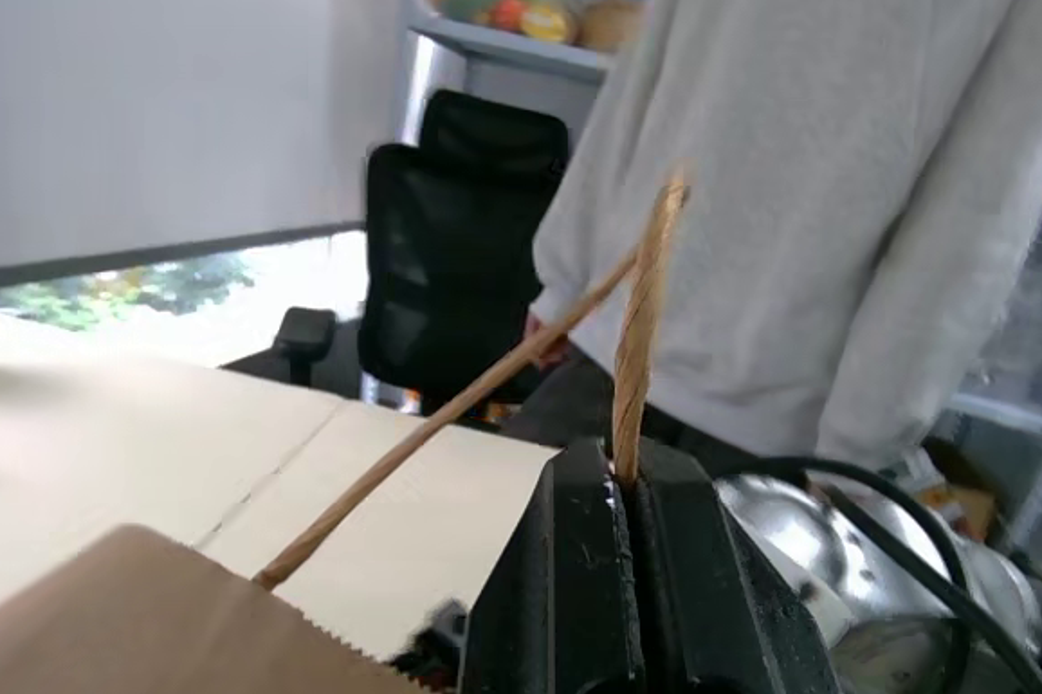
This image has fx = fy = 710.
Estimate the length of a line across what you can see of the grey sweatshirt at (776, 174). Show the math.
Physical size ≈ 42.0 cm
Opposite edges: (594, 102), (1020, 272)
Size in the image = √((1020 − 594)² + (272 − 102)²) = 459 px
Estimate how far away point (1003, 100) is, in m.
0.501
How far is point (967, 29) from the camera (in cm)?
50.0
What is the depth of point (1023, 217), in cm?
51.4
